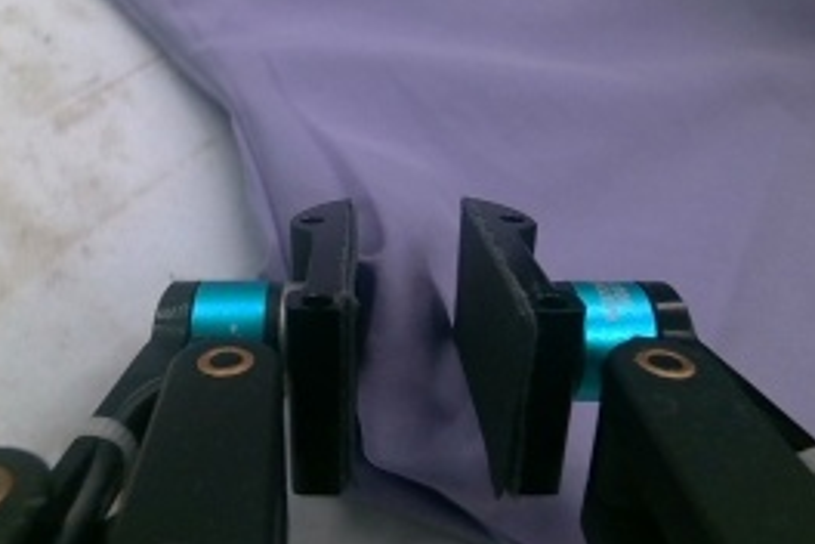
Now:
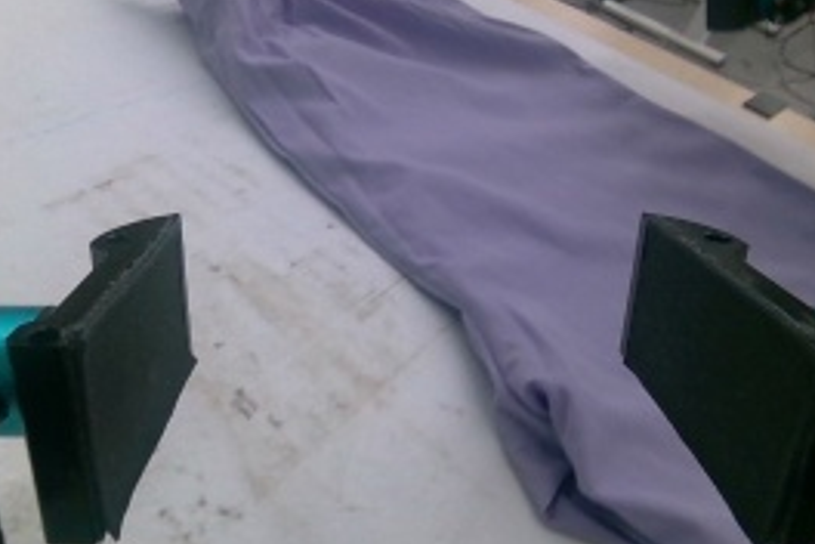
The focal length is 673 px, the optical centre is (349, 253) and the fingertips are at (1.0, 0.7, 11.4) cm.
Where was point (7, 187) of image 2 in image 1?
out of view
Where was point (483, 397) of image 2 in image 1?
[249, 257]
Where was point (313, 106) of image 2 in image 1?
out of view
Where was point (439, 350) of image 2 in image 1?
[192, 180]
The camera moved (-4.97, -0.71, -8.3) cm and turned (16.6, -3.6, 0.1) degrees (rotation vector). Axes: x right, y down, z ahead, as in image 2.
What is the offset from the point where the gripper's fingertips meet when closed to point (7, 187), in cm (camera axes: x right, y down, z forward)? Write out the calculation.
In image 1: out of view, so can't triangulate
Estimated depth ≈ 22.3 cm
Right of the camera = (x − centre x) × depth / focal length = (7 − 349) × 22.3 / 673 = -11.3 cm
Down from the camera = (y − centre y) × depth / focal length = (187 − 253) × 22.3 / 673 = -2.2 cm
Offset = (right, down, depth) − fingertips = (-11.3, -2.2, 22.3) − (1.0, 0.7, 11.4) = (-12.3, -2.9, 10.9) cm
Between the fingers? no
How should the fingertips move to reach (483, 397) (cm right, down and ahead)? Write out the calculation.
In image 1: (249, 257)
Lens distortion: small
With the camera's turn undone = (249, 257) rotated by (-16.6, 3.6, -0.1) degrees = (289, 457)
Shift in x = 289 − 483 = -194 px
Pixels from centre = 289 − 349 = -60 px
Depth = (focal length × move right − pixels from centre × move ahead) / shift = (673 × (-4.97) − (-60) × (-8.3)) / (-194) = (-3344.81 − 498) / (-194) = -3842.81 / (-194) = 19.8 cm
Right of the camera = (x − centre x) × depth / focal length = (483 − 349) × 19.8 / 673 = 3.9 cm
Down from the camera = (y − centre y) × depth / focal length = (397 − 253) × 19.8 / 673 = 4.2 cm
Offset = (right, down, depth) − fingertips = (3.9, 4.2, 19.8) − (1.0, 0.7, 11.4) = (2.9, 3.5, 8.4) cm
Between the fingers? no
